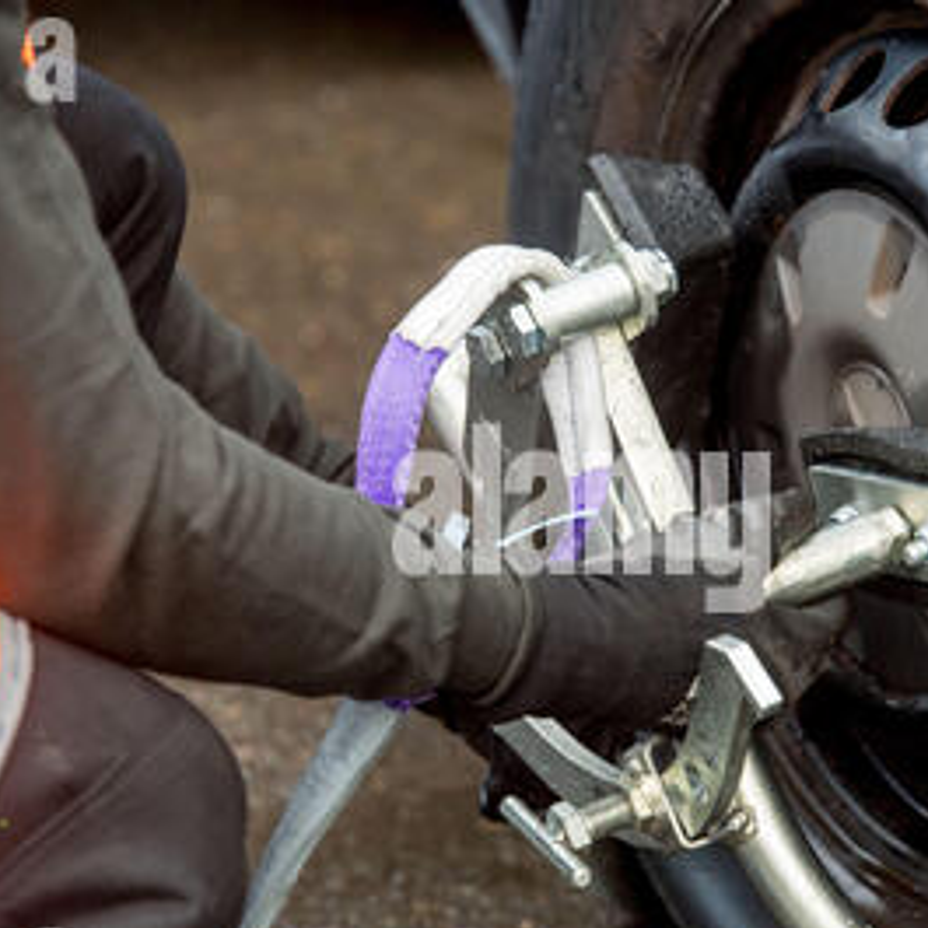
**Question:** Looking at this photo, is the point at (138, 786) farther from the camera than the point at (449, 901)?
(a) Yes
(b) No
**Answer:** b

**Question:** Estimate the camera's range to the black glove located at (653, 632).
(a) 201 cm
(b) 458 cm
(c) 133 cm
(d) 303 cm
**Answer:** c

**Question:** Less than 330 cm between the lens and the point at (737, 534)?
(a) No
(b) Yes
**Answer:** b

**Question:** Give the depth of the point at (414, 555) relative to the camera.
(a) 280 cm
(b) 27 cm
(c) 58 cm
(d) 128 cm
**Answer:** d

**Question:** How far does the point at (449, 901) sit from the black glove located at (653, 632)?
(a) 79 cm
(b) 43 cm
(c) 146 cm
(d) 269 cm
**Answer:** b

